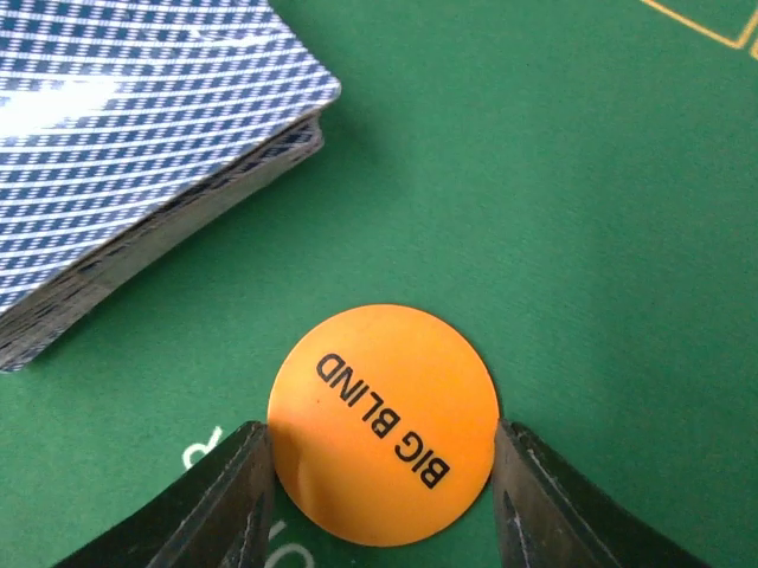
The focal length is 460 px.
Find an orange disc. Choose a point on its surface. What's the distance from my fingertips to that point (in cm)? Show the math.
Where the fingertips would meet: at (384, 450), depth ~ 9.5 cm
Orange disc: at (383, 402), depth ~ 9.7 cm
Ahead = object depth - fingertip depth = 9.7 - 9.5 = 0.2 cm
Right of the fingertips ~ 0.0 cm
Down from the fingertips ~ -1.0 cm
Total distance = sqrt(ahead**2 + right**2 + down**2) = sqrt(0.2**2 + 0.0**2 + (-1.0)**2) = 1.0 cm
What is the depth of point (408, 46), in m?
0.116
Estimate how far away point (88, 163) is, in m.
0.079
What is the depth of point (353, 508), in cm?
9.3
